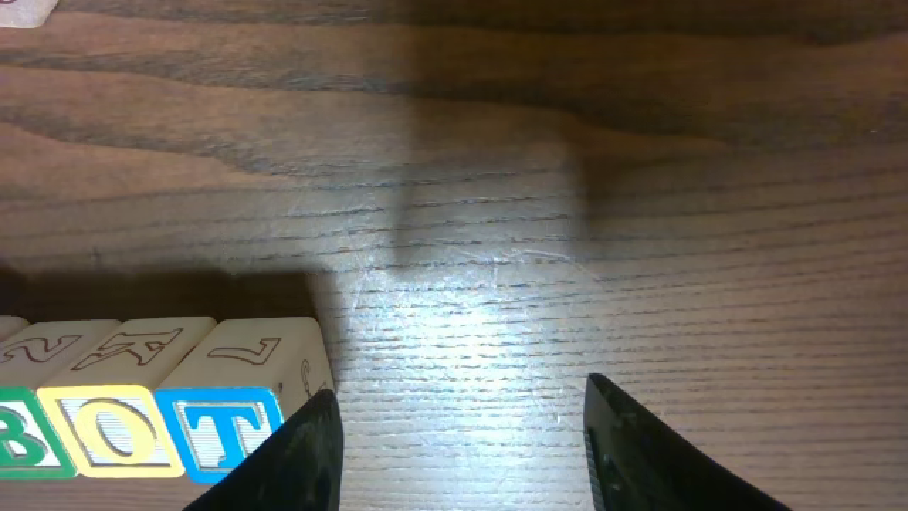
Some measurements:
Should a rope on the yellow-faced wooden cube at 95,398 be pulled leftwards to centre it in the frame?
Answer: no
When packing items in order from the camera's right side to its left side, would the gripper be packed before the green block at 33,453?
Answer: yes
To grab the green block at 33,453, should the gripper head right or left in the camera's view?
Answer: left
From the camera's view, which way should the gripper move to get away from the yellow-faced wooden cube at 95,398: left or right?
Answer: right
